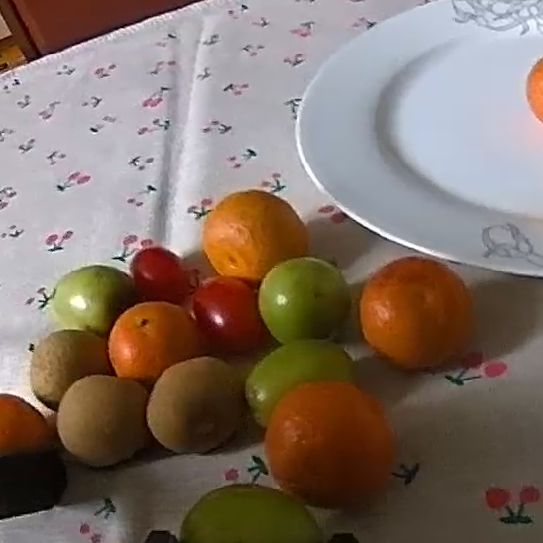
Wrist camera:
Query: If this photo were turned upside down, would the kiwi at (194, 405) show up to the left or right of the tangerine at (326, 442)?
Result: Right
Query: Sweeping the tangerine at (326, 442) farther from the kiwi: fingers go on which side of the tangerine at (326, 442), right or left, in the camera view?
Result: Left
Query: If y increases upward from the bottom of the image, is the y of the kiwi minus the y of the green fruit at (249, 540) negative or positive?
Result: Positive
